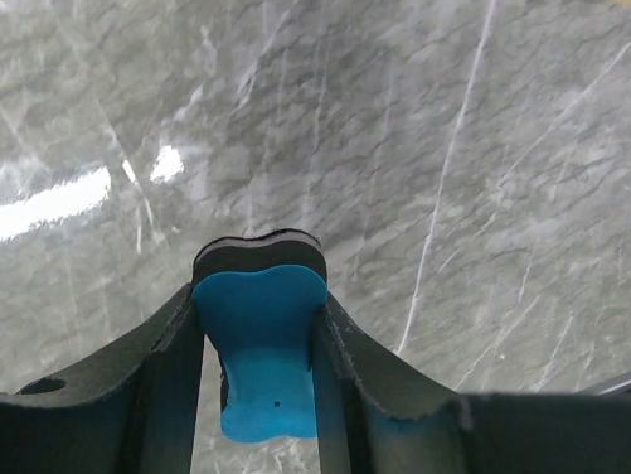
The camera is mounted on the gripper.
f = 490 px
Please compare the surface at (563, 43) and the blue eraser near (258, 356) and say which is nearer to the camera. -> The blue eraser near (258, 356).
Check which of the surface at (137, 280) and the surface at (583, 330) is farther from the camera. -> The surface at (583, 330).
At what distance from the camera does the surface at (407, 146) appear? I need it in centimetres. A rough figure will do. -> 25cm.
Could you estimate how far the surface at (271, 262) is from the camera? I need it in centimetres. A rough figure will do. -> 13cm.
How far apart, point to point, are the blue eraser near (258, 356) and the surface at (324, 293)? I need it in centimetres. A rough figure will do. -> 3cm.
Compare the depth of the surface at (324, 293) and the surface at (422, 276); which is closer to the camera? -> The surface at (324, 293).
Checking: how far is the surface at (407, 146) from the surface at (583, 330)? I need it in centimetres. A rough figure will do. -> 22cm.
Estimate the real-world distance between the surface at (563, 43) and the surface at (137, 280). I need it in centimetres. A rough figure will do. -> 24cm.
